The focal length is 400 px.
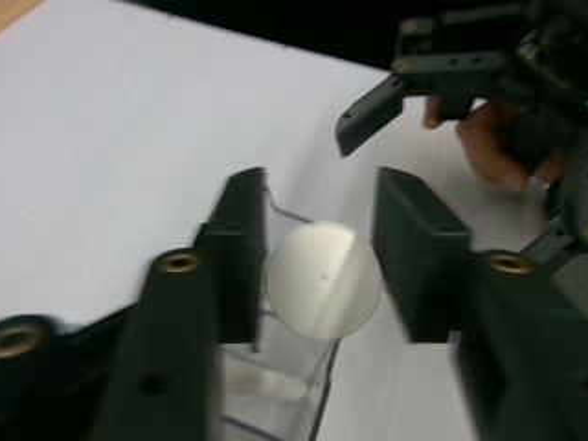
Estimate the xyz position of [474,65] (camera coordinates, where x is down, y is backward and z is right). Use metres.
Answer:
(-0.069, -0.176, 0.080)

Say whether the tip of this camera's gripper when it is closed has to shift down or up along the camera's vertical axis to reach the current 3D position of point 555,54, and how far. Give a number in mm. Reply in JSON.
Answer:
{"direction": "up", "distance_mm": 71}

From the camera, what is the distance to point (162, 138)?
314mm

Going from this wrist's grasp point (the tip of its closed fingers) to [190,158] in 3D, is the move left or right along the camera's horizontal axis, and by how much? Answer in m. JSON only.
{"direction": "left", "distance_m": 0.088}

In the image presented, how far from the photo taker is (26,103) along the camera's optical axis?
32.5cm

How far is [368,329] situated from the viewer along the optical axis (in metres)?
0.238

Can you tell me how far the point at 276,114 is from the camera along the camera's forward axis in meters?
0.336

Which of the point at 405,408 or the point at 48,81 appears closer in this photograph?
the point at 405,408

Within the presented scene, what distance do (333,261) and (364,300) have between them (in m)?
0.012

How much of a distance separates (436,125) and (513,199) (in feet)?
0.401

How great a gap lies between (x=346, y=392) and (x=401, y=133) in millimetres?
210

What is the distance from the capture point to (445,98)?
0.653 ft

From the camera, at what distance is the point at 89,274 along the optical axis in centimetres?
24.7

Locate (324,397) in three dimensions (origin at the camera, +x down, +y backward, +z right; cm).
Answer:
(9.6, -21.5, 1.6)

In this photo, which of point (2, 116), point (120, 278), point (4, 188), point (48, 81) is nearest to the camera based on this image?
point (120, 278)

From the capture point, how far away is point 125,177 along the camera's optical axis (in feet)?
0.953

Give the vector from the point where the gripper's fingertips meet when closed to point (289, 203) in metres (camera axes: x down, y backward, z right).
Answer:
(-0.015, -0.175, -0.013)

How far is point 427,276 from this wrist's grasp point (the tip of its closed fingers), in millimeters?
38

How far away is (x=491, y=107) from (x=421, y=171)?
0.282ft

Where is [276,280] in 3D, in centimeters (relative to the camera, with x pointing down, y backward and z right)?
(1.4, -9.3, -0.4)

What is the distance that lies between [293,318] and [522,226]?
0.835 ft

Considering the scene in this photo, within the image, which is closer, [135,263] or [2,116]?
[135,263]

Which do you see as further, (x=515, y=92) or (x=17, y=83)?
(x=17, y=83)

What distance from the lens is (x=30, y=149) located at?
11.78 inches

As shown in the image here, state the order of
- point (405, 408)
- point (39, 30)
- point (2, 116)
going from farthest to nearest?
point (39, 30)
point (2, 116)
point (405, 408)

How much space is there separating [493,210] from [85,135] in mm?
316

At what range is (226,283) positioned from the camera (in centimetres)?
8.0
